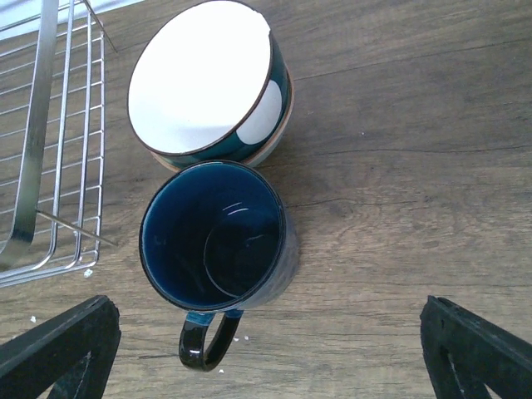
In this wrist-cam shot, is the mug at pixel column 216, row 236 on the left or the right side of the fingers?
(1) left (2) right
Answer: (1)
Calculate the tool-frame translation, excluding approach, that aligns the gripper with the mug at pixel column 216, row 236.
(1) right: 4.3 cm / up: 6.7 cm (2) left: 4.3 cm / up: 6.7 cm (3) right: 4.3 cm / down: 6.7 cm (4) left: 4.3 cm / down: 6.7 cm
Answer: (4)
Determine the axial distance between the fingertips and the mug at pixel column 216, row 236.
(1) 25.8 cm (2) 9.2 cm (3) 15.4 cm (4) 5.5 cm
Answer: (3)
